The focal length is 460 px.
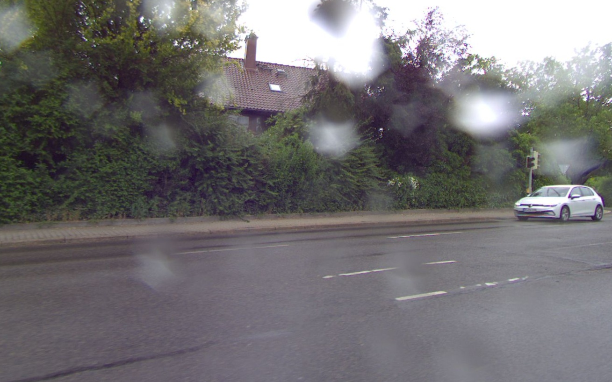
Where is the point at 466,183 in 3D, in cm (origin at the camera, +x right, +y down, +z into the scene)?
(748, -37, 2258)

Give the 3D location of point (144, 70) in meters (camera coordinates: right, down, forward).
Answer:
(-4.78, -3.43, 13.05)

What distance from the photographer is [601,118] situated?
45.8m

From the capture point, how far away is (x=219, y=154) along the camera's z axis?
15124mm

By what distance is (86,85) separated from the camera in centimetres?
1257

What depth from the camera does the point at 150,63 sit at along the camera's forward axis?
1305 cm

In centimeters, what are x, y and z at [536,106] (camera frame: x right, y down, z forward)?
(2051, -732, 4341)

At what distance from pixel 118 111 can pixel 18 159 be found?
300cm

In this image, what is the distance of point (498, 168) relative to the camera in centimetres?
2424

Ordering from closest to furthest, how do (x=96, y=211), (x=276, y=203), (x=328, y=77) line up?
(x=96, y=211) < (x=276, y=203) < (x=328, y=77)

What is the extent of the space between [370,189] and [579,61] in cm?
3479

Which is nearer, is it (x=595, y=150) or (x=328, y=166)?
(x=328, y=166)

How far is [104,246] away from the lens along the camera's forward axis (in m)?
13.2

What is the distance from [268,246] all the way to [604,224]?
10.8 meters

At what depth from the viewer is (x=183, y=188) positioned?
14.9 metres

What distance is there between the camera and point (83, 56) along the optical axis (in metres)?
12.4

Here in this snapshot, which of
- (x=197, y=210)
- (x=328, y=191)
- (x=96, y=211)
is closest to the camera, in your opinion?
(x=96, y=211)

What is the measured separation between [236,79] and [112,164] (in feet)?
54.6

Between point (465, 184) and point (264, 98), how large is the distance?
12.0 meters

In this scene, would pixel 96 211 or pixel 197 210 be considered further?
pixel 197 210

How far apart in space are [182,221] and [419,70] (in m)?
12.0

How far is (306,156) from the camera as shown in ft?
56.5

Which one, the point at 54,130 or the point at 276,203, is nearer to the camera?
the point at 54,130
